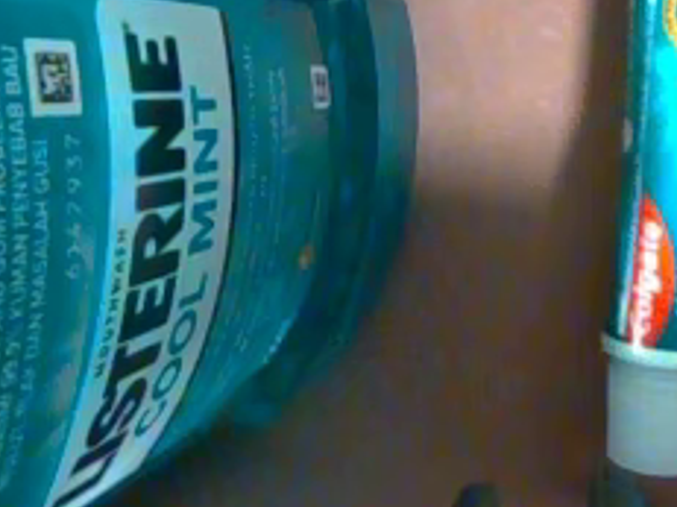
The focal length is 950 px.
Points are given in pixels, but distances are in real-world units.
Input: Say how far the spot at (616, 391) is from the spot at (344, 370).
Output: 5.8 cm.
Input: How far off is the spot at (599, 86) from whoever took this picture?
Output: 16.7 cm.
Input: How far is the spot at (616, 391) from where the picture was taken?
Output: 15.7 cm.
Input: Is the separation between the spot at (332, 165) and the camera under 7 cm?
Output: No.
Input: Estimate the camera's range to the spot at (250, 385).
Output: 15.1 cm.
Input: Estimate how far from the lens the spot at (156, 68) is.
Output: 9.8 cm.
